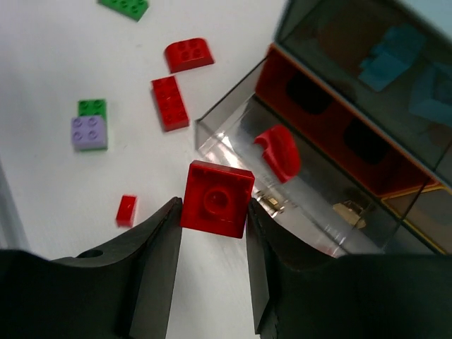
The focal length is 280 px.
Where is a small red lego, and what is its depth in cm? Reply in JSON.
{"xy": [173, 113], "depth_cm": 33.3}
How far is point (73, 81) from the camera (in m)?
0.349
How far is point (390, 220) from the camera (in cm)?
27.4
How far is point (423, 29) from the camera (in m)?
0.135
